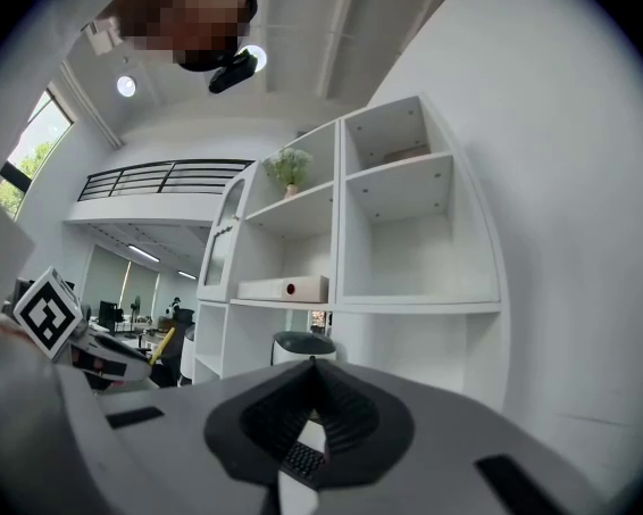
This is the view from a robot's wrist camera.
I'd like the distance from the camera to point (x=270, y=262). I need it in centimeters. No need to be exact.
72
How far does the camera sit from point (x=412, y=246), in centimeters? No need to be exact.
51
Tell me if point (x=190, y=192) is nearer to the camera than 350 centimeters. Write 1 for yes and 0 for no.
1
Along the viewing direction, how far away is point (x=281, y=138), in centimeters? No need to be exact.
297
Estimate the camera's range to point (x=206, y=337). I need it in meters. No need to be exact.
0.64
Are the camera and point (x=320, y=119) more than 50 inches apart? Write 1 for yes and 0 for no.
1
